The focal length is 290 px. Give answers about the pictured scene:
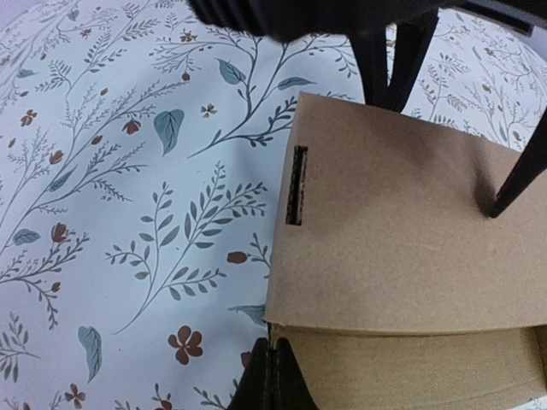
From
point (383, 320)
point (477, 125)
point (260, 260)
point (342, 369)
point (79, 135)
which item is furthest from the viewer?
point (477, 125)

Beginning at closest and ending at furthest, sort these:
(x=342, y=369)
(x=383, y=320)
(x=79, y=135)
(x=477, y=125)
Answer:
(x=383, y=320) → (x=342, y=369) → (x=79, y=135) → (x=477, y=125)

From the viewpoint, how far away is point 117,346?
4.44 inches

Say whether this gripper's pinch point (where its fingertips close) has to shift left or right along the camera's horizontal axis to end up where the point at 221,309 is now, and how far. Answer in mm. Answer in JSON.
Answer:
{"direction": "left", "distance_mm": 23}

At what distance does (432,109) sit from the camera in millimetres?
192

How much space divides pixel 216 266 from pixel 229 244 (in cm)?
1.2

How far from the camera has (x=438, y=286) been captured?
8.4 centimetres

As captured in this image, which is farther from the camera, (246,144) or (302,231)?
(246,144)

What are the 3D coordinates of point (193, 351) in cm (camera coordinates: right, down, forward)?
(-3.5, 6.8, 11.6)

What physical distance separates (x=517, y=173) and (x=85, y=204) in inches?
7.87

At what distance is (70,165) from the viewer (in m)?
0.150

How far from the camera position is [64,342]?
109 millimetres

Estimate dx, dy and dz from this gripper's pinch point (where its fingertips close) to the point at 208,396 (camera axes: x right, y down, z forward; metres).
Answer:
(-0.028, 0.035, 0.015)

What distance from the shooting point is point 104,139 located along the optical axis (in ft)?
0.521

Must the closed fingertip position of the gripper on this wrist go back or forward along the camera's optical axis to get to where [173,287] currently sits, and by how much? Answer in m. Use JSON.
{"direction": "forward", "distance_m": 0.035}

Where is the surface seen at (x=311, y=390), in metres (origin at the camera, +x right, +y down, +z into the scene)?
(0.017, 0.079, 0.102)

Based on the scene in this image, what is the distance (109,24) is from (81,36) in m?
0.030

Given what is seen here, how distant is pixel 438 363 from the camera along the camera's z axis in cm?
11.0

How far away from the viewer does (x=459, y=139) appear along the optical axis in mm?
113

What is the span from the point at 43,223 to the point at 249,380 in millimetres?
147

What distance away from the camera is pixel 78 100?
171 mm

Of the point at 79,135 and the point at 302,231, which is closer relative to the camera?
the point at 302,231

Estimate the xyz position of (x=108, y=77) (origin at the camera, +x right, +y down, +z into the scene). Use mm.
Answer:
(-122, -92, 182)

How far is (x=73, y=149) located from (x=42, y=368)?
0.131 metres

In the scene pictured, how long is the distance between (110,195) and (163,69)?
102 millimetres

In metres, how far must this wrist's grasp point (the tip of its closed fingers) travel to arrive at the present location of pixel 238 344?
0.033
